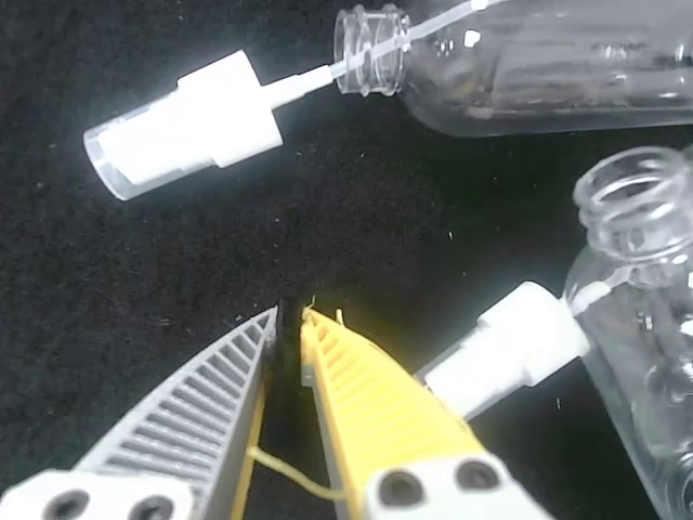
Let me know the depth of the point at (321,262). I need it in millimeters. 136 mm
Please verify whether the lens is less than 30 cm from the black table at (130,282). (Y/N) Y
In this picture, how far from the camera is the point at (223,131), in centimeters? 11.2 cm
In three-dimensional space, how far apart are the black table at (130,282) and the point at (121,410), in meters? 0.033 m
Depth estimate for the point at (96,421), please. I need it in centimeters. 12.8 cm
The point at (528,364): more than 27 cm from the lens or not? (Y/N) N
